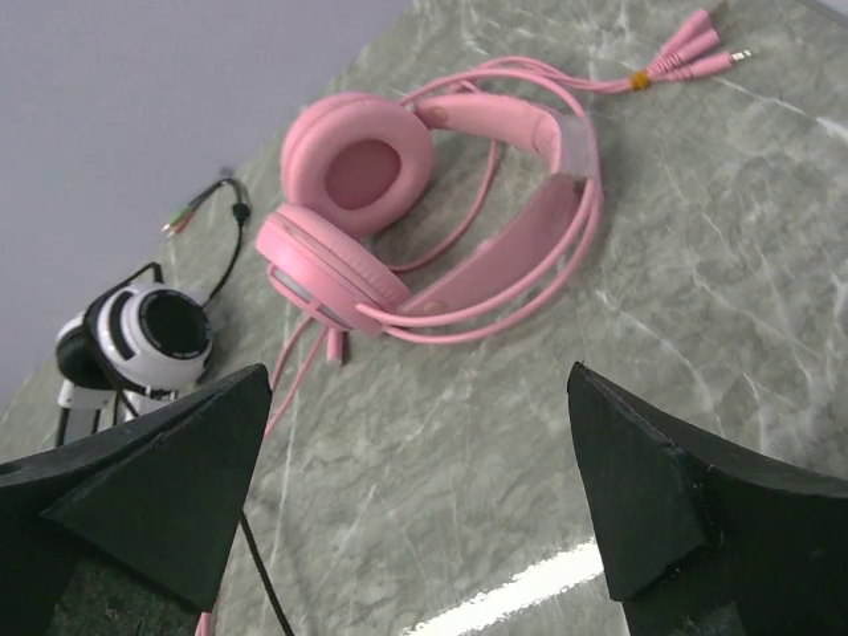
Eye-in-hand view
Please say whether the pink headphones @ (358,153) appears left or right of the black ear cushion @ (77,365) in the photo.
Right.
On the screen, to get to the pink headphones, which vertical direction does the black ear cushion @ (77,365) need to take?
Up.
